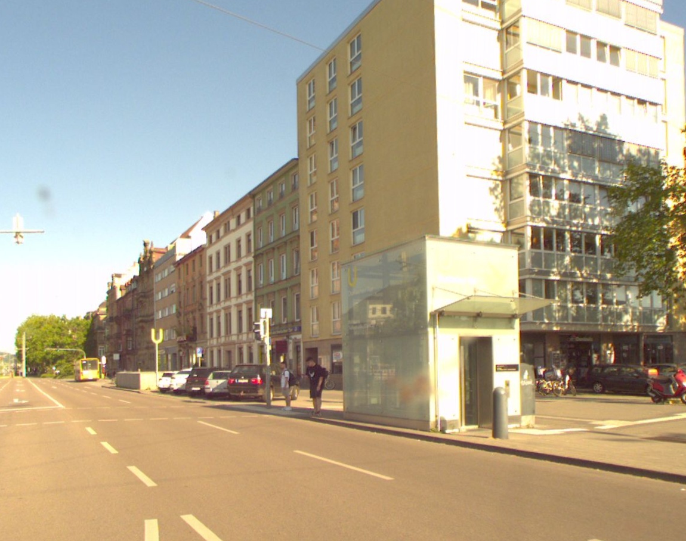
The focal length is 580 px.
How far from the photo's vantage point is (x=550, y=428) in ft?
45.1

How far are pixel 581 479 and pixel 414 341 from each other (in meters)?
5.71

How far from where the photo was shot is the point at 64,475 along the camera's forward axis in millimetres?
7482

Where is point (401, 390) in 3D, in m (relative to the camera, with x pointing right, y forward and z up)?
(1.27, 13.33, -2.75)

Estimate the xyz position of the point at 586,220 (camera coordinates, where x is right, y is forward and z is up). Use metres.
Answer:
(12.86, 33.89, 2.43)

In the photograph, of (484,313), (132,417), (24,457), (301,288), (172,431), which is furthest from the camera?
(301,288)

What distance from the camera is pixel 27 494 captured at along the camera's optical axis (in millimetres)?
6179

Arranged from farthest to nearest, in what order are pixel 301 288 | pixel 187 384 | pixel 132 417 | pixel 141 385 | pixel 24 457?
pixel 301 288
pixel 141 385
pixel 187 384
pixel 132 417
pixel 24 457

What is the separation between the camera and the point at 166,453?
9418 millimetres

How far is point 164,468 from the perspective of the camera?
25.9 feet

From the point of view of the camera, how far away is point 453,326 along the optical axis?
13.2 metres

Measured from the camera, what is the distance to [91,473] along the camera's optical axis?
298 inches

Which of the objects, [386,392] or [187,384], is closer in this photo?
[386,392]

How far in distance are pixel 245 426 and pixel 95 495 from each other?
25.2ft

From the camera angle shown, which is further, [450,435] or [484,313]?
[484,313]

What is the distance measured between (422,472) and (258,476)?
91.8 inches

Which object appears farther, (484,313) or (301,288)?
(301,288)

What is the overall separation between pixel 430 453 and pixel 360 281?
6.09 metres

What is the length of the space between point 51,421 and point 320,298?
26965mm

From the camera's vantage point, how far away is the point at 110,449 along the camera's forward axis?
9.71 metres

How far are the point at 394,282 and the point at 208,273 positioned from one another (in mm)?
52502

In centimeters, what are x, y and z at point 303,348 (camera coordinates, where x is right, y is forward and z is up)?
(-314, 4278, -579)

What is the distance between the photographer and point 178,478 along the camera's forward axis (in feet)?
23.5
